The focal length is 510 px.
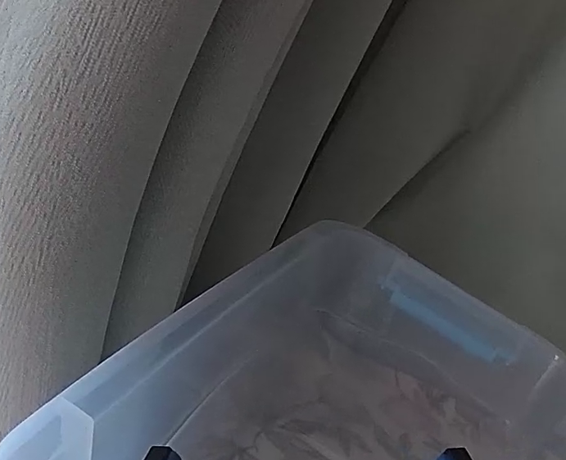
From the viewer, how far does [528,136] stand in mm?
500

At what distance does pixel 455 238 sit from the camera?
56.0cm

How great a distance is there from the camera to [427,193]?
0.550m

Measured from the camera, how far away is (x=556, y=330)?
0.567 meters

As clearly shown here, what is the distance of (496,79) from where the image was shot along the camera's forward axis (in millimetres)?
488

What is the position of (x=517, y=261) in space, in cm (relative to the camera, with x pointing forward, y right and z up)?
(54.6, 27.4, -2.9)

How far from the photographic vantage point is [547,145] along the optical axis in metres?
0.495

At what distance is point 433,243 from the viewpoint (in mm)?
569

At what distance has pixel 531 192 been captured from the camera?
1.690 feet

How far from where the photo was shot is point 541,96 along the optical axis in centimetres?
48.5
